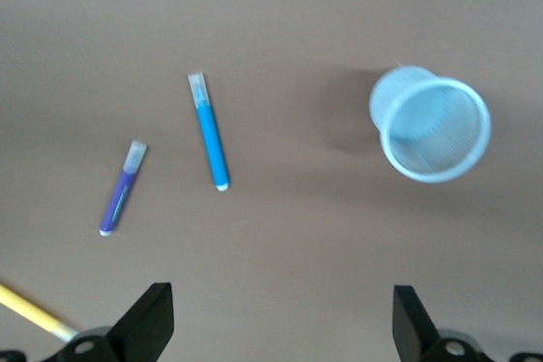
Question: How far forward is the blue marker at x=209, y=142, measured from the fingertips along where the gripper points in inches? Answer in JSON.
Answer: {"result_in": 10.1}

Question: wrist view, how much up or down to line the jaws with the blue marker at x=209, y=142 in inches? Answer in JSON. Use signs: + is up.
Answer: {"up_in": 1.9}

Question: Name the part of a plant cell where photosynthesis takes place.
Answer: The chloroplast

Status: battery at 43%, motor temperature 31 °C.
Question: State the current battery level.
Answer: The battery is at 43%.

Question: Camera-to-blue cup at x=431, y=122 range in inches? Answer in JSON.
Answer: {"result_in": 15.9}

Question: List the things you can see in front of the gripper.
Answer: Three markers or pens (blue, purple, yellow) and a light blue cup

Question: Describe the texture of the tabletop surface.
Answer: Smooth and plain

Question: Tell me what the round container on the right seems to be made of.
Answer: Mesh, probably metal

